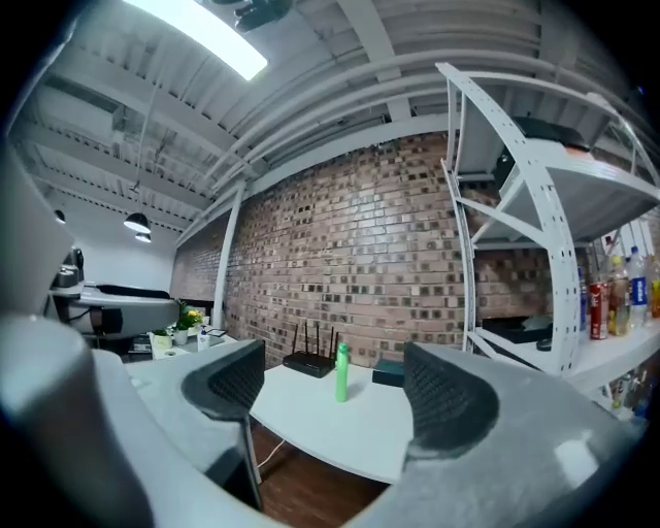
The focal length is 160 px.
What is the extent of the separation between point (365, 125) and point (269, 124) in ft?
3.33

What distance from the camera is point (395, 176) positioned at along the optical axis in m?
0.92

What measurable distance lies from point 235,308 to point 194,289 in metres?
1.56

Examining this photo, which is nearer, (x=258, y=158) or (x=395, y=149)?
(x=395, y=149)

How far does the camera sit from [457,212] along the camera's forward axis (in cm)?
65.9

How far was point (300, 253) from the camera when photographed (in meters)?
1.16

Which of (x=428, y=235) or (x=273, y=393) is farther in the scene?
(x=428, y=235)

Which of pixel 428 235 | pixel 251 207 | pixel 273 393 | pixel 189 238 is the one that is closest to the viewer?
pixel 273 393

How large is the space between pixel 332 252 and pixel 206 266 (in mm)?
2154

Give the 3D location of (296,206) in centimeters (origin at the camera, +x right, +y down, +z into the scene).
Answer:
(-30.9, -49.3, 128.0)

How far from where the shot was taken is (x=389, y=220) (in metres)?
0.89

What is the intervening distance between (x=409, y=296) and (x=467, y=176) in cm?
76.9

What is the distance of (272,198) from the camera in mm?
1478

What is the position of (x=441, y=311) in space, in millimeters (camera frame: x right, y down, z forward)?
(544, 238, 669)

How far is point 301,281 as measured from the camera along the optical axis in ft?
3.63

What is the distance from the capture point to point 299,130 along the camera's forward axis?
1099 millimetres

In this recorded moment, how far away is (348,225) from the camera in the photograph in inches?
39.95

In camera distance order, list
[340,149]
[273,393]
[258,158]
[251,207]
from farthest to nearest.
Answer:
[251,207] → [258,158] → [340,149] → [273,393]

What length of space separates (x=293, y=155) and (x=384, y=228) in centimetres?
160.6

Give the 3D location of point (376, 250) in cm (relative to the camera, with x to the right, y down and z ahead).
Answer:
(26.0, -8.2, 89.3)

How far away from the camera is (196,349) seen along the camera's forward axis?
65.8cm

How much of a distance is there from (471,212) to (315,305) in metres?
1.10

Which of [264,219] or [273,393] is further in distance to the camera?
[264,219]
